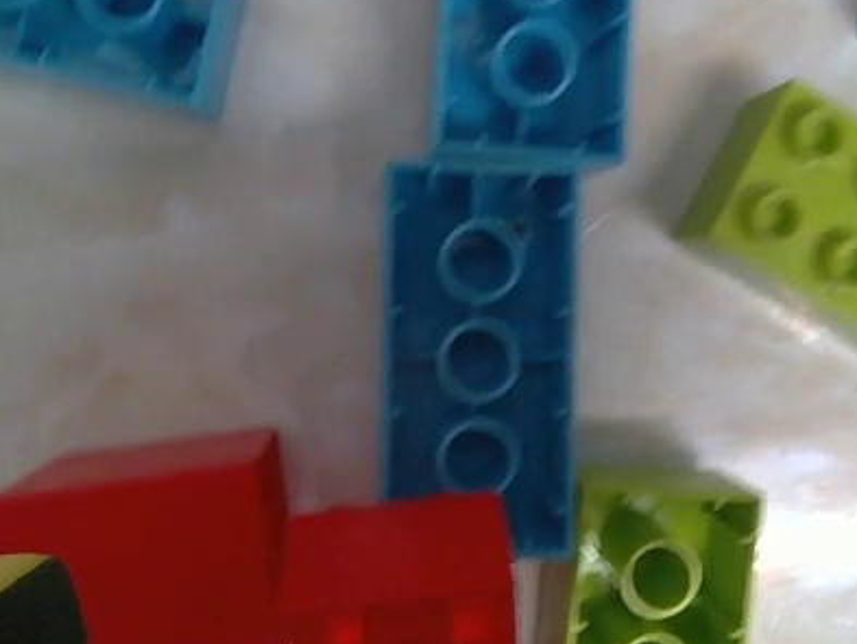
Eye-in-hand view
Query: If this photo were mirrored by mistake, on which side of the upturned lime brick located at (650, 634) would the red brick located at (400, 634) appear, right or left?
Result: right
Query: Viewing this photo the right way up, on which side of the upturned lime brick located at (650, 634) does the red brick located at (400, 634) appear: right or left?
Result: left
